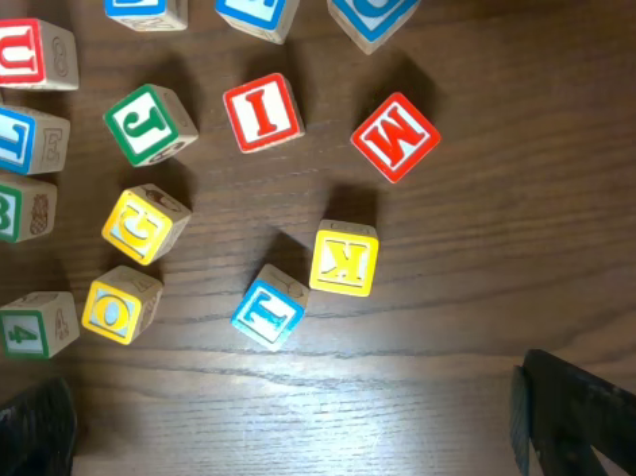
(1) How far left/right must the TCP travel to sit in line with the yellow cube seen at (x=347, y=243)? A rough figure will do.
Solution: 31 mm to the right.
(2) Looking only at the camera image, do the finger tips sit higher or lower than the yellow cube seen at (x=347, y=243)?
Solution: Lower.
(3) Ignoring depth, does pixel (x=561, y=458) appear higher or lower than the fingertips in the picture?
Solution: Lower.
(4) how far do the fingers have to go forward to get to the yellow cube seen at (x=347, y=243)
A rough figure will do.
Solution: 120 mm.
